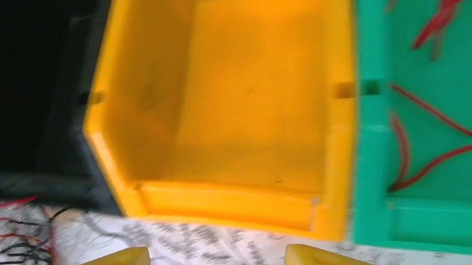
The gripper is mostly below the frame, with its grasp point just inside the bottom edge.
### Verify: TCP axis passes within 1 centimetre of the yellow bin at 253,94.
Nope

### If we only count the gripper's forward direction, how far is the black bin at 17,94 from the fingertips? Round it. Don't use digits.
Seventeen centimetres

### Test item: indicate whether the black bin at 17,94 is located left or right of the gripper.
Left

